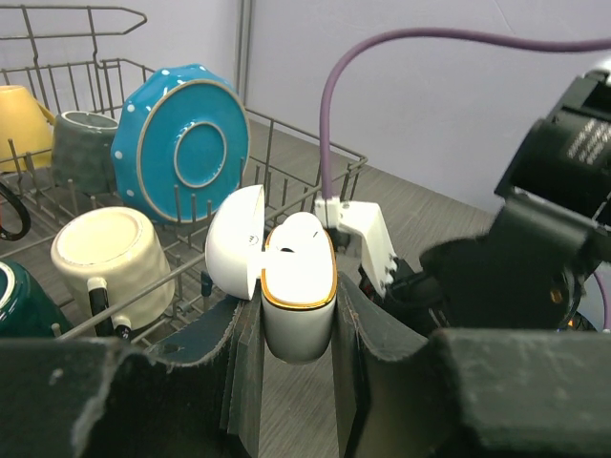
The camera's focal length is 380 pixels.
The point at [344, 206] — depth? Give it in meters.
0.289 meters
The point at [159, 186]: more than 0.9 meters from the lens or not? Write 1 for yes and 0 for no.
0
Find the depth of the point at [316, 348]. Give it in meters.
0.112 meters
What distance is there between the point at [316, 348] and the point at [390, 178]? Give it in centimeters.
72.7 centimeters
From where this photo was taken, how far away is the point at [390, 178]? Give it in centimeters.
80.2 centimeters
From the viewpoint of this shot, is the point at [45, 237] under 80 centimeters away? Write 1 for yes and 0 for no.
1
